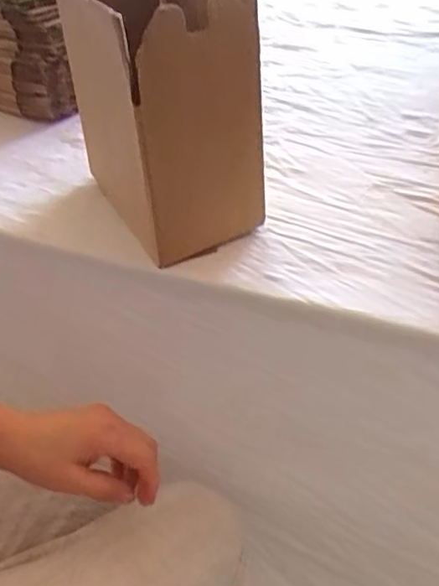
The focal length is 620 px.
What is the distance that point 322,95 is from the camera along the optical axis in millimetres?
798

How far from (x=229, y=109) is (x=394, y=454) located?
293 millimetres

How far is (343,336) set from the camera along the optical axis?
1.450 feet

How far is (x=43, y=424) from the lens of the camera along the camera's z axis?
1.535 feet

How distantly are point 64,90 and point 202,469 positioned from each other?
0.48 m

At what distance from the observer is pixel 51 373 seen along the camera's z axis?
69.9cm

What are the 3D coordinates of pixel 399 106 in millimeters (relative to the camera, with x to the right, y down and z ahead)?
(205, -212, 722)

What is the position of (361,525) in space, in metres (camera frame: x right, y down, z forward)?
(0.135, 0.220, 0.587)

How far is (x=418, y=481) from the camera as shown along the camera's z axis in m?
0.50

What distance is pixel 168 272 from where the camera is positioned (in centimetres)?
49.0

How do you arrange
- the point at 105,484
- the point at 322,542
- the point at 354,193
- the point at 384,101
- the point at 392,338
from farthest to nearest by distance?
1. the point at 384,101
2. the point at 322,542
3. the point at 354,193
4. the point at 105,484
5. the point at 392,338

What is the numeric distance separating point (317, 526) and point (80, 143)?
0.49 meters

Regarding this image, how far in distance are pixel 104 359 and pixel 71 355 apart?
47 millimetres

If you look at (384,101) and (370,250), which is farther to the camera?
(384,101)

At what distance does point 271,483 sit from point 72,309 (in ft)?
0.86

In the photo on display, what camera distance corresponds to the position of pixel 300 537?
0.66 m

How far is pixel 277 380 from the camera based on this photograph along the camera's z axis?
502mm

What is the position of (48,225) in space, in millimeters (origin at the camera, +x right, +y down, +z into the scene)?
(-158, -62, 570)

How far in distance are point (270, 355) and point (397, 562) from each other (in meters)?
0.27

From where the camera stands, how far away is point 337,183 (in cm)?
59.6

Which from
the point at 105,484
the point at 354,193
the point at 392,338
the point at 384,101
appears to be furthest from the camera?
the point at 384,101

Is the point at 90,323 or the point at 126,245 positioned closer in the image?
the point at 126,245

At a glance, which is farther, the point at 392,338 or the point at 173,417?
the point at 173,417
